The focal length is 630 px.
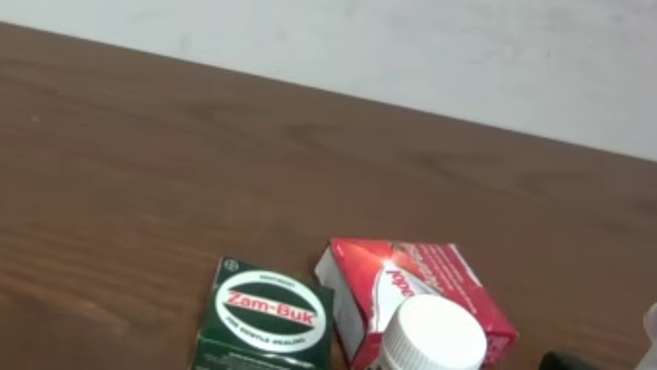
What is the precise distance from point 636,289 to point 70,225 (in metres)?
0.382

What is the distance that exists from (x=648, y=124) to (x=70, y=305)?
22.36 inches

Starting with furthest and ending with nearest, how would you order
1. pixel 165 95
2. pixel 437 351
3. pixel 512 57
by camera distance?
pixel 512 57 → pixel 165 95 → pixel 437 351

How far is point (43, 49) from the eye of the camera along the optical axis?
535 millimetres

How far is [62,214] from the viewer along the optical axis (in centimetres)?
36.2

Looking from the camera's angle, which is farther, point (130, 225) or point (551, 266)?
point (551, 266)

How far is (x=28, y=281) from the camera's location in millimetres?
309

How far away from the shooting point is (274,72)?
0.602 meters

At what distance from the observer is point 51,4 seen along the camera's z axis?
0.549 meters

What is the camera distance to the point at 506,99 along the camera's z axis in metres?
0.632

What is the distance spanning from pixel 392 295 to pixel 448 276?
0.145 feet

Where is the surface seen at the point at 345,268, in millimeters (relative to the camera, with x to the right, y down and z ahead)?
(8, 44, 344)

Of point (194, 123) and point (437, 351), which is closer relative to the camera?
point (437, 351)

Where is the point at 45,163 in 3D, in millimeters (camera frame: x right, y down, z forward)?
(-190, -14, 398)

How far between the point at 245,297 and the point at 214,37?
336 mm

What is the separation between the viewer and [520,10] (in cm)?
58.5

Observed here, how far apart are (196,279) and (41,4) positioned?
35.5 cm

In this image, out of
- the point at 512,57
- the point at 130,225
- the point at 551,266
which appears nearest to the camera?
the point at 130,225

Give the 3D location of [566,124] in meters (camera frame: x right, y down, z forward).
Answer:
(0.224, -0.059, 0.651)

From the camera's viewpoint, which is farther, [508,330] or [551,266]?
[551,266]

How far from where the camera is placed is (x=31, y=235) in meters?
0.339

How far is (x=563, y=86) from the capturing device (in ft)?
2.061

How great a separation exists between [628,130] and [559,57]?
4.35 inches
